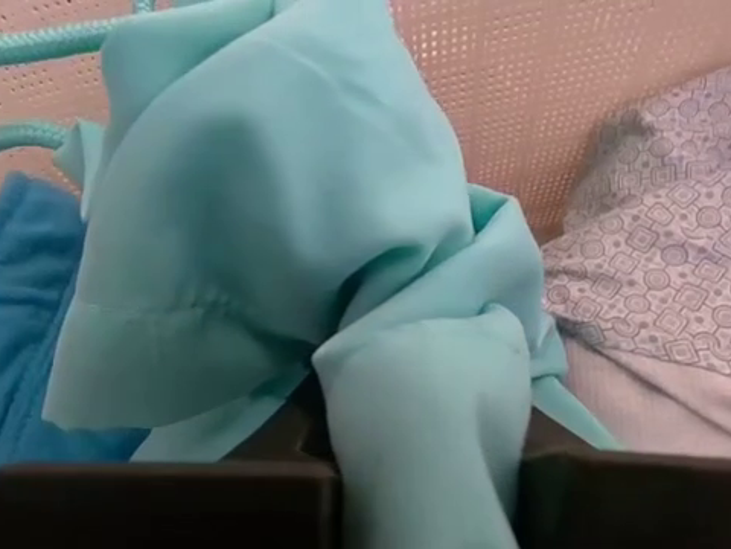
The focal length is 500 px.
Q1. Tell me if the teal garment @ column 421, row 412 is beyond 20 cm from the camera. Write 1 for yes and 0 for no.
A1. 0

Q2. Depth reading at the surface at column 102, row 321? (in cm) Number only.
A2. 9.3

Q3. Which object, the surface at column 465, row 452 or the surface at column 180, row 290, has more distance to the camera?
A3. surface at column 180, row 290

